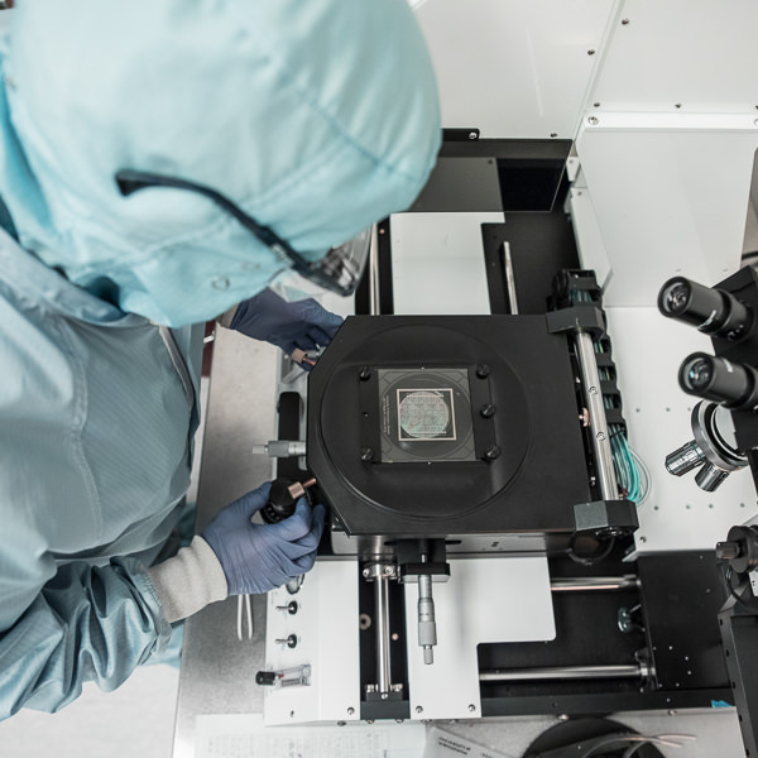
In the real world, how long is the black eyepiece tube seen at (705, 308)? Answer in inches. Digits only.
3.4
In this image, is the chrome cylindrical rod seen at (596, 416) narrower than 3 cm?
Yes
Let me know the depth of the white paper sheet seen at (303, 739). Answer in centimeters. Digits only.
121.9
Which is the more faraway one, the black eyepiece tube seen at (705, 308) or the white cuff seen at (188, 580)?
white cuff
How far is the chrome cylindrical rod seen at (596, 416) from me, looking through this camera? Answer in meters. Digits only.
1.099
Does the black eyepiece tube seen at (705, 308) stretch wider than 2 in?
No
